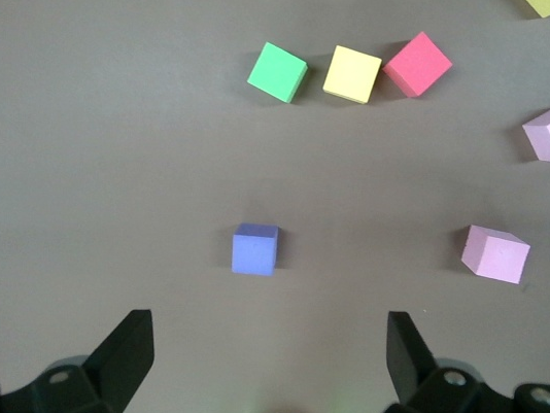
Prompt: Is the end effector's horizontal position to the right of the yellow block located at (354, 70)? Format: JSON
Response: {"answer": false}

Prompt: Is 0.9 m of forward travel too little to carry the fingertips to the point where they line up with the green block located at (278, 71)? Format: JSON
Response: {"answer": false}

